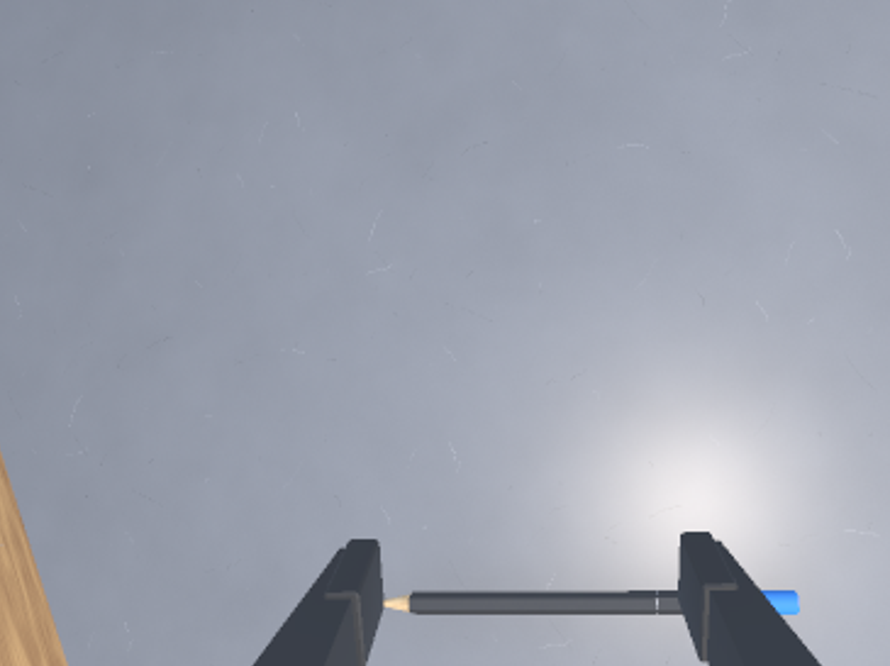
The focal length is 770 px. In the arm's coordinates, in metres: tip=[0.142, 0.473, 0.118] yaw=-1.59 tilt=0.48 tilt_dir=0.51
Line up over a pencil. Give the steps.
Pencil: pixel (564, 603)
Spot straight below the gripper: (604, 535)
Offset right in the picture ≈ -0.014 m
Offset up in the picture ≈ -0.023 m
Picture right, in the arm's axes = (cos(yaw), sin(yaw)) = (cos(-1.59), sin(-1.59)) = (-0.019, -1.000)
Picture up, in the arm's axes = (-sin(yaw), cos(yaw)) = (1.000, -0.019)
Move = offset right × picture right + offset up × picture up = -0.014 × (-0.019, -1.000) + (-0.023) × (1.000, -0.019) = (-0.023, 0.014) m
Goal = tip + move = (0.142, 0.473) + (-0.023, 0.014) = (0.119, 0.487) m
Distance to move = √((-0.023)² + 0.014²) = 0.027 m
Lined up before moving (within 0.02 m)? 0.027 ≥ 0.02, so no
